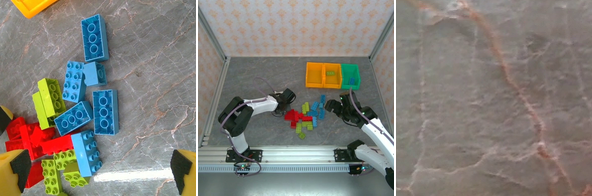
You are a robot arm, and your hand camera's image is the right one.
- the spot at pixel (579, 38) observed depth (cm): 8.9
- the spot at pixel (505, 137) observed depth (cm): 9.2
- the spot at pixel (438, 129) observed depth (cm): 9.3
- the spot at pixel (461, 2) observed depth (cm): 9.2
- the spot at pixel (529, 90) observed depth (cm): 9.1
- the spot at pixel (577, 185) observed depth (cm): 9.0
